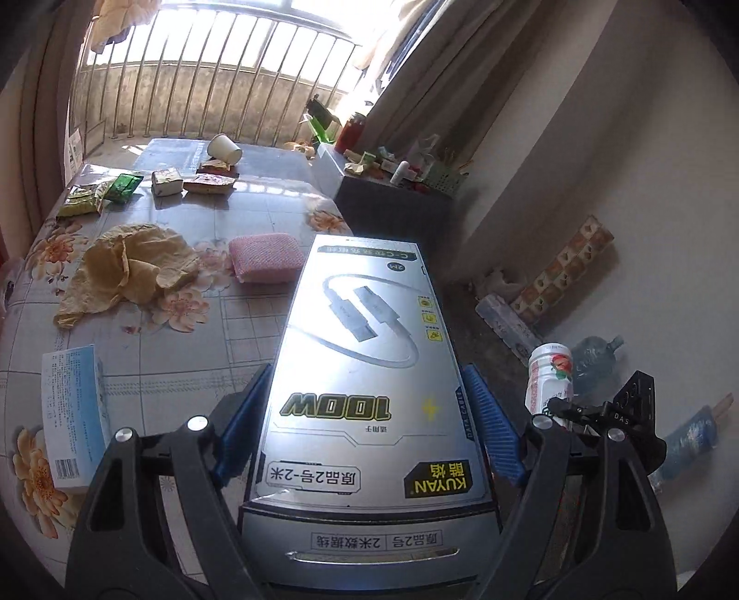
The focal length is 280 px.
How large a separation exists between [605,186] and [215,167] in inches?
72.01

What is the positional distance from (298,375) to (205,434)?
4.3 centimetres

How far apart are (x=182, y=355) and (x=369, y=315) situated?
0.744 feet

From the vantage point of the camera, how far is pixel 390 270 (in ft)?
0.55

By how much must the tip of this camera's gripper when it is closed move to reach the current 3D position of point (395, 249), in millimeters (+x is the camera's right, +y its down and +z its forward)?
(16, -65, 59)

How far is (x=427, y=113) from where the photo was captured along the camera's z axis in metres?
1.11

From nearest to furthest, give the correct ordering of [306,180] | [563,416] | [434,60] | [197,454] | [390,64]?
[197,454] < [563,416] < [306,180] < [434,60] < [390,64]

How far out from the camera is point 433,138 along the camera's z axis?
1.09 meters

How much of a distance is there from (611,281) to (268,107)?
8.211 feet

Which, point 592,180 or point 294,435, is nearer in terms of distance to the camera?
point 294,435

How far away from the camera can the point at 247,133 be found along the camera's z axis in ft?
5.75

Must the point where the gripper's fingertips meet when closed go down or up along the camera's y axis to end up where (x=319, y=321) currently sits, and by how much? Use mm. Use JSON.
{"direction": "up", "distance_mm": 23}

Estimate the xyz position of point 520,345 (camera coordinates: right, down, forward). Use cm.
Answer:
(77.0, 26.8, 131.2)

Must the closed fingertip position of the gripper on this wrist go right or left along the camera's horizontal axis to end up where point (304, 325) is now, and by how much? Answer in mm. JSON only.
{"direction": "left", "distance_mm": 29}

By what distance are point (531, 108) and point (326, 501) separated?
57.28 inches

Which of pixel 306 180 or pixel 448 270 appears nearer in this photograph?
pixel 306 180

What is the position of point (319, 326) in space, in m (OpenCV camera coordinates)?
(-0.023, 0.014, 0.123)

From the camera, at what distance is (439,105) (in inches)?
42.37

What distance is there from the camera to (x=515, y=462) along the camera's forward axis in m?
0.06

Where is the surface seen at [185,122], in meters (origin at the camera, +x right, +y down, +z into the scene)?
(-1.344, -1.241, 1.441)

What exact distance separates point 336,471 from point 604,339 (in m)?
1.72

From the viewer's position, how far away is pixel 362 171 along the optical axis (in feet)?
3.15

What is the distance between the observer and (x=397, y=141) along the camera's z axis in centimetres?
121.2

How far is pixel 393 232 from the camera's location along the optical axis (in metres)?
1.22

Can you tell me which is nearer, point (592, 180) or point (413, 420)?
point (413, 420)

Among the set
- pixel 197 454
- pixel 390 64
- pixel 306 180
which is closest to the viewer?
pixel 197 454

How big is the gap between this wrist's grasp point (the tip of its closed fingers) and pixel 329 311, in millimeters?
33
